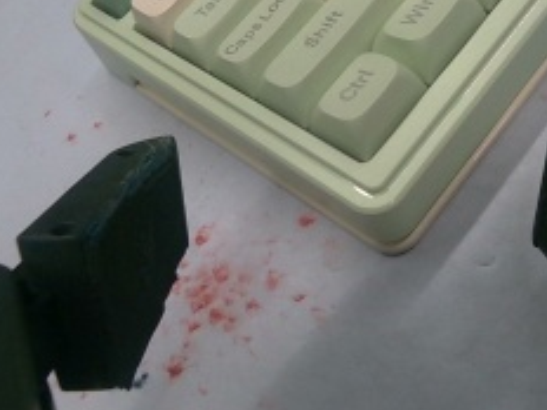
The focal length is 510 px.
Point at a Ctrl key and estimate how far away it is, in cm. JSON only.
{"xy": [371, 97], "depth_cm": 10.8}
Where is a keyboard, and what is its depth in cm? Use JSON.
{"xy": [347, 43], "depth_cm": 11.9}
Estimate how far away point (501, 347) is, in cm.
10.4
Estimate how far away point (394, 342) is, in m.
0.112
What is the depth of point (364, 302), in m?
0.119
